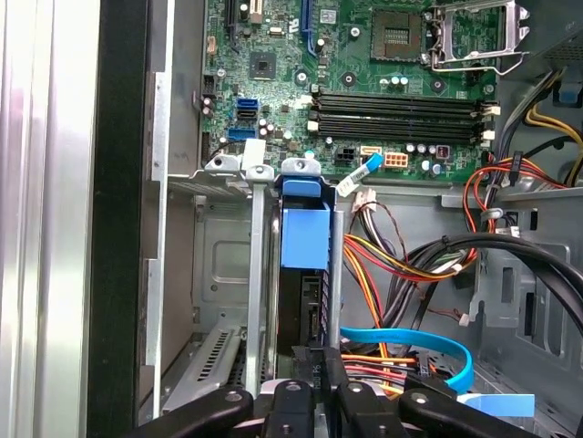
| pixel <38, 340> to the disk located at <302, 234> dist | 29.7 centimetres. |
| the motherboard located at <364, 82> to pixel <502, 277> dist | 18.9 centimetres. |
| pixel <233, 110> to pixel <291, 293> dist | 18.9 centimetres. |
| pixel <66, 359> to pixel <106, 23> dist | 29.8 centimetres. |
| the disk located at <302, 234> vs pixel <502, 277> nearer camera | The disk located at <302, 234>. |
| pixel <38, 340> depth value | 31.8 centimetres. |
